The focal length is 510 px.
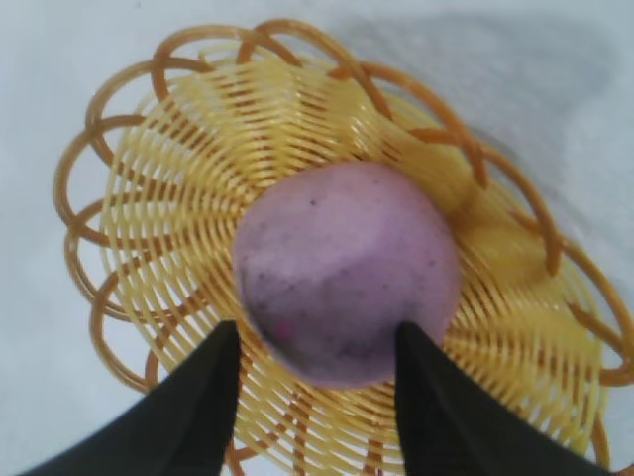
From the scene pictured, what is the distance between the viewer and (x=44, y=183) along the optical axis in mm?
224

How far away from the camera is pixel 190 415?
0.265 ft

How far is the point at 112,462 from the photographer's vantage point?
6.7cm

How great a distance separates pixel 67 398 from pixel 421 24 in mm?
226

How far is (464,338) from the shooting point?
169 mm

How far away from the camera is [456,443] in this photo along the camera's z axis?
0.255 ft

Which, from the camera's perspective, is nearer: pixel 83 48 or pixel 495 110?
pixel 495 110

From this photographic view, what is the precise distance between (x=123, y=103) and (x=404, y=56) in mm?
113

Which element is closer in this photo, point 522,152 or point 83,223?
point 522,152

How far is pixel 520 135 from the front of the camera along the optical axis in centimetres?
17.1

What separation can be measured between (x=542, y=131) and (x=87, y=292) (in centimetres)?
19.4

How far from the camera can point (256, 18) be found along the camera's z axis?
0.184 metres

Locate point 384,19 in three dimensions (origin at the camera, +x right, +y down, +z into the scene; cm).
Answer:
(2.2, -7.0, 17.3)

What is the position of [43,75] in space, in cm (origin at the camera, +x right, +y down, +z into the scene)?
(-11.5, -6.3, 21.3)

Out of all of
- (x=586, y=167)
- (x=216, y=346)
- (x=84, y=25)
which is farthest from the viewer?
(x=84, y=25)

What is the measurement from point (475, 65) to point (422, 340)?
0.339 feet

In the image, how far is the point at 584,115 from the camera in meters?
0.164

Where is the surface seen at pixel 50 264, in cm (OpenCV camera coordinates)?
(-12.2, 1.7, 23.1)

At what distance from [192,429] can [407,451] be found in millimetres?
50

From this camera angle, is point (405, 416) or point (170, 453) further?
point (405, 416)

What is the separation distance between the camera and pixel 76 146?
213 mm

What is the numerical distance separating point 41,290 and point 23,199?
0.042 m

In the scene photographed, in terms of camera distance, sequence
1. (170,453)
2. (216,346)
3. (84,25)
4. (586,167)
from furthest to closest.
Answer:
(84,25) > (586,167) > (216,346) > (170,453)
